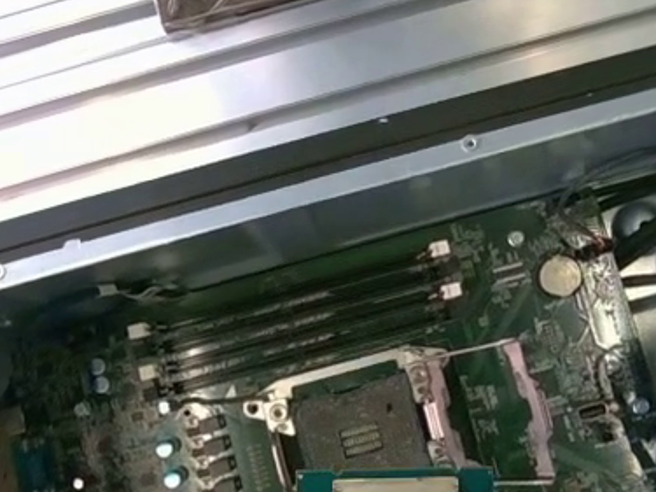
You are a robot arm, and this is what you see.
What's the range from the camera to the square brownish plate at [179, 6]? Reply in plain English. In this image, the depth of the square brownish plate at [179, 6] is roughly 384 millimeters.
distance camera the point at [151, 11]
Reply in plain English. The range from the camera to the point at [151, 11] is 397 millimeters.
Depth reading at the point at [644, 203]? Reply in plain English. The distance from the camera to the point at [644, 203] is 354 millimeters.
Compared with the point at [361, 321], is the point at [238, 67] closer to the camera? No.
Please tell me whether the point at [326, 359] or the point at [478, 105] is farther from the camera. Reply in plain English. Of the point at [326, 359] and the point at [478, 105], the more distant from the viewpoint is the point at [326, 359].
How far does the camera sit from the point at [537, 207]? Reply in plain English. The camera is separated from the point at [537, 207] by 341 millimeters.
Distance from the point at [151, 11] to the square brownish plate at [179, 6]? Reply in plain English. The segment joining the square brownish plate at [179, 6] and the point at [151, 11] has a length of 22 millimeters.
